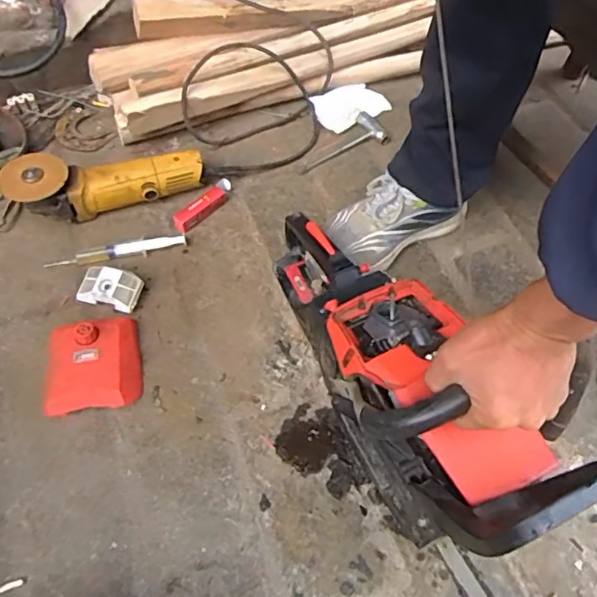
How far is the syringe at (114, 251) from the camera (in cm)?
77.1
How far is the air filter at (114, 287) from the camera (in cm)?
72.7
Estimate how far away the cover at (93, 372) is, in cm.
66.3
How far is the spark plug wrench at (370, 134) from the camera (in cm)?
90.1
